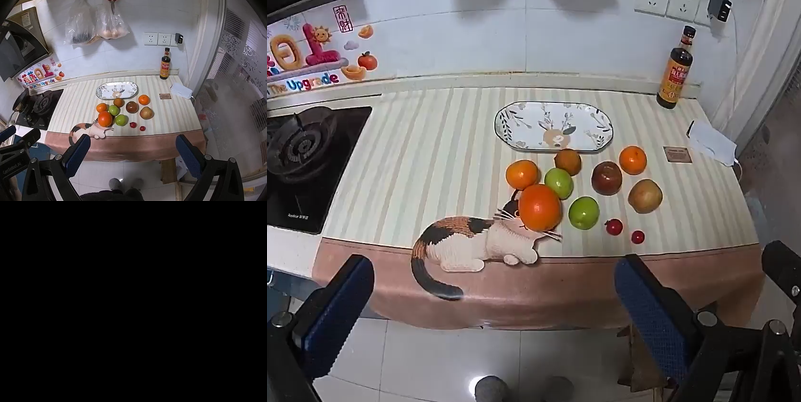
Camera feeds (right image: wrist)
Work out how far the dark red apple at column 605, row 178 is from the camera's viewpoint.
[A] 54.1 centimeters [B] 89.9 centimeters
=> A
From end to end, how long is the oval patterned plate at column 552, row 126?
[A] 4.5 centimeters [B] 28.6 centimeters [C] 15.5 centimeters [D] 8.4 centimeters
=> B
